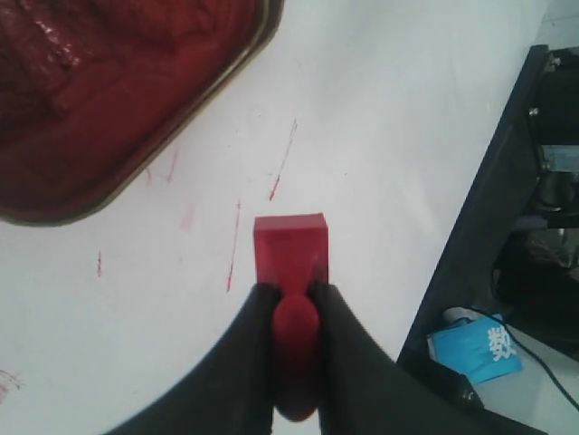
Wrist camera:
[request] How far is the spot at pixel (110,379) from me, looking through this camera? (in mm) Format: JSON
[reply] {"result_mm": 155}
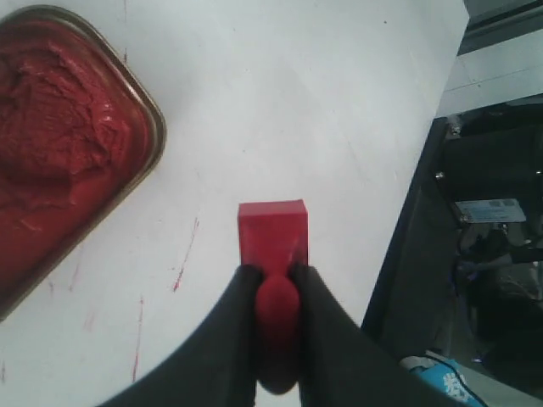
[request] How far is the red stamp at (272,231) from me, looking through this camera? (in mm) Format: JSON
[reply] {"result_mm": 115}
